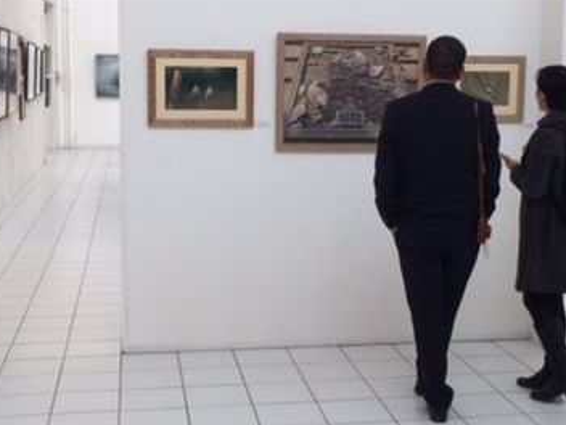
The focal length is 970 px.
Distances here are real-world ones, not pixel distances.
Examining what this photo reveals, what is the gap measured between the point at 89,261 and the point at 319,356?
3790 mm

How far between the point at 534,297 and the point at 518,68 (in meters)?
1.89

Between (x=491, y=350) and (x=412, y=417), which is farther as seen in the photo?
(x=491, y=350)

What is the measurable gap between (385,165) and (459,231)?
1.67 feet

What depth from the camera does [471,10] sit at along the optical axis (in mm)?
6500

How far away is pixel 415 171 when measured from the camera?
4.95m

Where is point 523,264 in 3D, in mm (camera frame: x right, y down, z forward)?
(1321, 287, 5305)

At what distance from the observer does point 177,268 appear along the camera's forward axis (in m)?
6.36

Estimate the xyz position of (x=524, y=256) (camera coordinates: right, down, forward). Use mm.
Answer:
(1326, 242, 5288)

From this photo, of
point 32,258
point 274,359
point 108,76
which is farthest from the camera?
point 108,76

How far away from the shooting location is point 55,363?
6.15m

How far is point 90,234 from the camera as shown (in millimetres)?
11000

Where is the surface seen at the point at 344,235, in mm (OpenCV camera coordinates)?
(416, 156, 6493)

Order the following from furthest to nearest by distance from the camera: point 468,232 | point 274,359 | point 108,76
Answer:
1. point 108,76
2. point 274,359
3. point 468,232

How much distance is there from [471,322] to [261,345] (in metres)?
1.47

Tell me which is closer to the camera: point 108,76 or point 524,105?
point 524,105

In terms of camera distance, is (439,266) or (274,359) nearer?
(439,266)

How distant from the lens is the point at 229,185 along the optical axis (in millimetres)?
6351

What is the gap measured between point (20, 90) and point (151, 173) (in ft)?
27.6

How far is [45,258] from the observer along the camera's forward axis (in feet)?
31.4

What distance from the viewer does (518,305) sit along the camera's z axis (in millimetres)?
6736

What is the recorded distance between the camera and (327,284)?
257 inches

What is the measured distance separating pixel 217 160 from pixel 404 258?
1.72 m
